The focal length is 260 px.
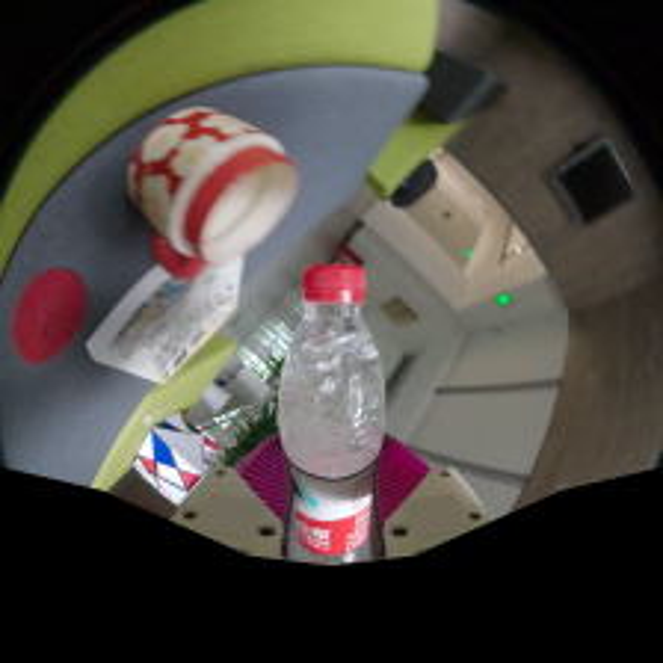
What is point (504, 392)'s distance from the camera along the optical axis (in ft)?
9.386

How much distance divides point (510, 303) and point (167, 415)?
4428 mm

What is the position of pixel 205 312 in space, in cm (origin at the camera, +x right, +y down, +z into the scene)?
(-21.9, -3.2, 41.1)

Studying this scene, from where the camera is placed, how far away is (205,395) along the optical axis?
9.520ft

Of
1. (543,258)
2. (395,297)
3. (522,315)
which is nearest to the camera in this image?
(543,258)

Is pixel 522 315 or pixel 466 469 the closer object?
pixel 466 469

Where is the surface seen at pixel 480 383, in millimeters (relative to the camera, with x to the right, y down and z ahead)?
(2280, 804, 3437)

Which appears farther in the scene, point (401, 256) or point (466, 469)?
point (401, 256)

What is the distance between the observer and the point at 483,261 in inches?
216.84

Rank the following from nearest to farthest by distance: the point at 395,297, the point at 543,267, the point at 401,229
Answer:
the point at 543,267 → the point at 401,229 → the point at 395,297

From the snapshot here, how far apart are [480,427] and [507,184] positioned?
3022mm

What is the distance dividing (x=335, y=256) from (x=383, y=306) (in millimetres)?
1495

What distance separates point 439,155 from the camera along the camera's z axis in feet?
19.422

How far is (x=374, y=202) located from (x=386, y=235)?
0.645 metres

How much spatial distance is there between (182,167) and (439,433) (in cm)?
409.0

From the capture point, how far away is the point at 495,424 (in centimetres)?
262.2

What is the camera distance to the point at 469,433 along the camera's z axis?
2919mm

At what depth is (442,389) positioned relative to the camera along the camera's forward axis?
13.582 feet

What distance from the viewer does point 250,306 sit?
8.843 ft

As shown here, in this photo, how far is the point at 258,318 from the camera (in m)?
3.726

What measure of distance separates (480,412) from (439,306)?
224.2 centimetres

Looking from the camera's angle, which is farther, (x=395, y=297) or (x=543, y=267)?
(x=395, y=297)

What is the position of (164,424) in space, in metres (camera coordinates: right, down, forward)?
(-0.527, 0.296, 0.647)
